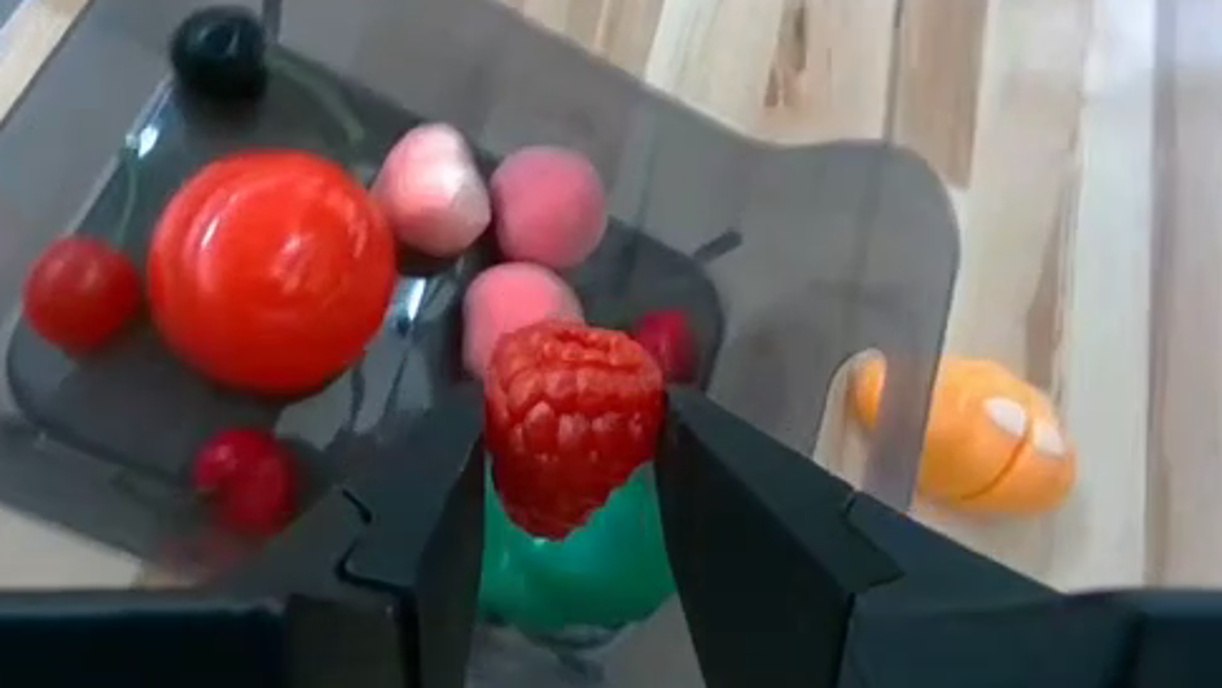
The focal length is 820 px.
[INFO] camera-to-red ball at pixel (270,270) distance: 17.4 centimeters.
[INFO] the red ball at pixel (270,270) width, estimated: 5.2 centimeters.
[INFO] measured depth of the orange toy at pixel (999,452): 23.7 centimeters.
[INFO] the red raspberry at pixel (573,379) depth (from camera): 10.0 centimeters.
